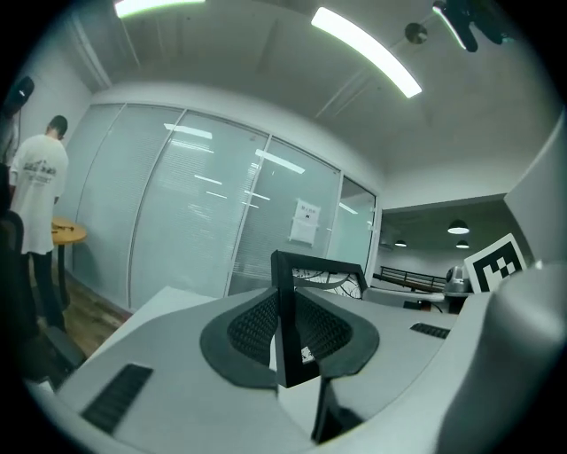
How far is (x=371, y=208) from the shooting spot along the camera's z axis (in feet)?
7.35

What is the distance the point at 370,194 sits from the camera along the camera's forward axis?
7.309ft

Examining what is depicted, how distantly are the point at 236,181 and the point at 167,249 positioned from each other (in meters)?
1.01

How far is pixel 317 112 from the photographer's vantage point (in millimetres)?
1827

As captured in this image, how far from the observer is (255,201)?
1427mm

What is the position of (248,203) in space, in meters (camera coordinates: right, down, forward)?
(-0.401, -0.220, 1.393)

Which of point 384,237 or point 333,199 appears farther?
point 384,237

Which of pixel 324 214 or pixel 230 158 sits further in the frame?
pixel 324 214

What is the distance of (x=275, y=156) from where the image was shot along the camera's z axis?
1530 mm

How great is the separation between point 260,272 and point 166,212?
117.6 centimetres

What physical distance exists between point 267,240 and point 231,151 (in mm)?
1098

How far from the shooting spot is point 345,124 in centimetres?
203.5

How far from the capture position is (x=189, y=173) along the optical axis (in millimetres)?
1176

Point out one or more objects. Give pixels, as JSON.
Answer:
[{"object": "person", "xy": [40, 187]}]

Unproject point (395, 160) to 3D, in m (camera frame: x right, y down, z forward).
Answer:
(2.303, -1.329, 2.196)

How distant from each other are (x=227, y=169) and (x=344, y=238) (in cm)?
183.2

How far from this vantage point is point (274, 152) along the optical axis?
1528 millimetres
